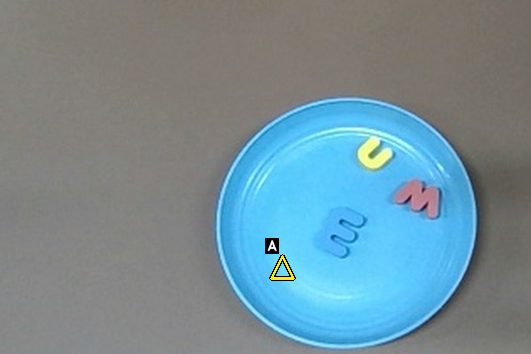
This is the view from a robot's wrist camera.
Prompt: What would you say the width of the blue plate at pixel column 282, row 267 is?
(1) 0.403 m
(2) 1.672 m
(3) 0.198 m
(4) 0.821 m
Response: 3

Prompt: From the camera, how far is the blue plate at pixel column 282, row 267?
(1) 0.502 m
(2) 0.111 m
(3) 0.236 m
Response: 1

